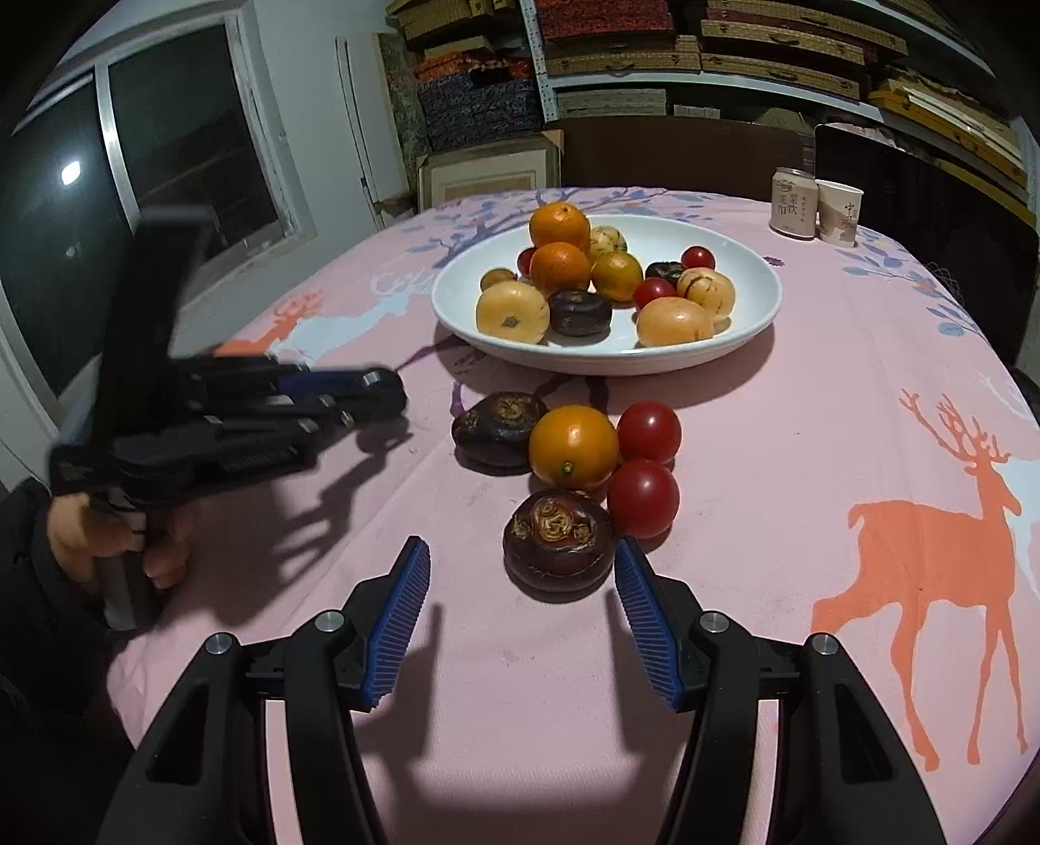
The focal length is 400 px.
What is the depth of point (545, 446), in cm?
15.4
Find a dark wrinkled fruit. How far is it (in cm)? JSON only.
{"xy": [493, 432], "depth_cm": 17.9}
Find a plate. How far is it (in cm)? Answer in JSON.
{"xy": [655, 238], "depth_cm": 32.8}
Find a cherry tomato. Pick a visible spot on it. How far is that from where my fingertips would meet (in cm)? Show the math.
Where the fingertips would meet: pixel (526, 554), depth ≈ 12.9 cm
Cherry tomato: pixel (644, 491), depth ≈ 14.0 cm
Ahead = object depth − fingertip depth = 14.0 − 12.9 = 1.1 cm
Right of the fingertips ≈ 4.3 cm
Down from the fingertips ≈ -1.9 cm
Total distance = √(ahead² + right² + down²) = √(1.1² + 4.3² + (-1.9)²) = 4.8 cm
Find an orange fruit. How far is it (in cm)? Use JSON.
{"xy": [558, 221], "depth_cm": 26.2}
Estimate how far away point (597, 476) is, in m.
0.154
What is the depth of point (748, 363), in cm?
21.5
